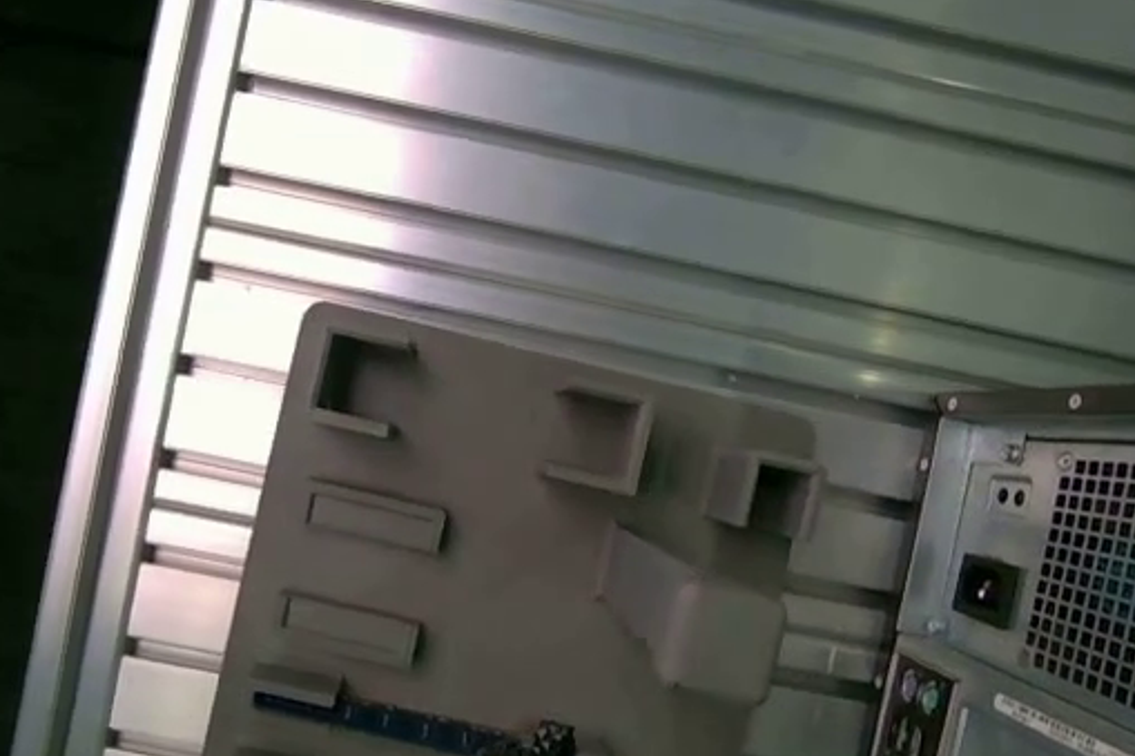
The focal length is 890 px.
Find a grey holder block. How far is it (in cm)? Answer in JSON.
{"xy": [714, 634], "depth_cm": 22.6}
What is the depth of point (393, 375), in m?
0.36
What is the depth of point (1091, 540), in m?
0.29
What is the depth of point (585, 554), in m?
0.36
